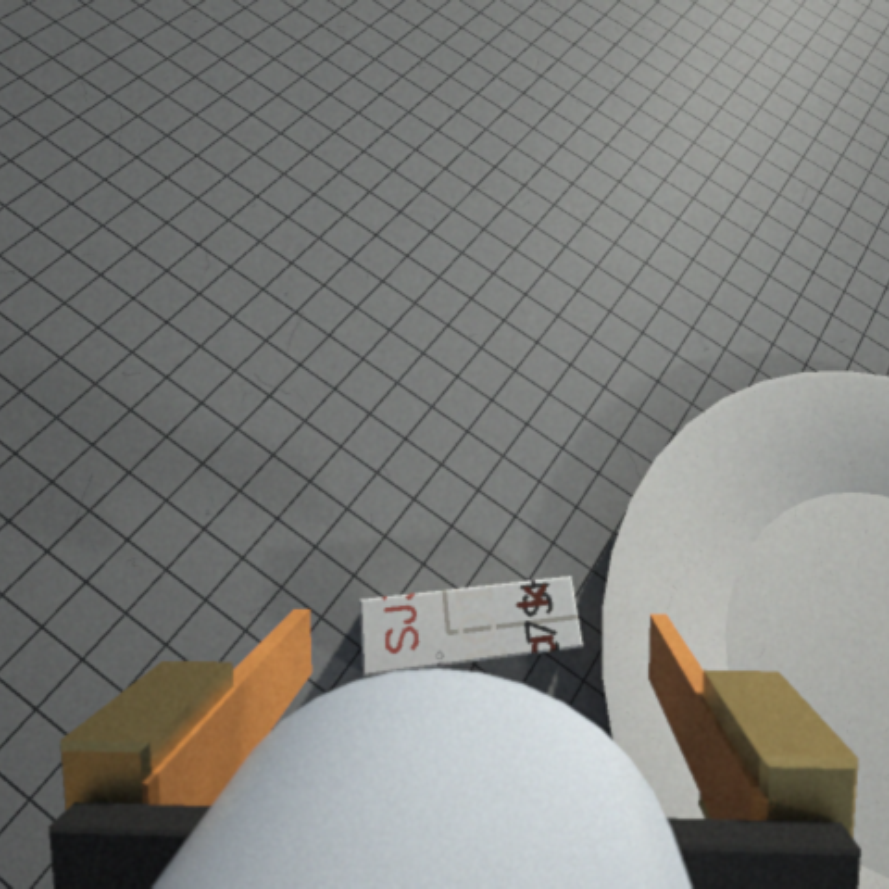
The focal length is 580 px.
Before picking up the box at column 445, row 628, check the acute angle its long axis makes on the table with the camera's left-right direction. 5 deg.
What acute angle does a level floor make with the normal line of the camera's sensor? 69 deg.
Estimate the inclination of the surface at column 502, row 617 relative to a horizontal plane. 0 deg.
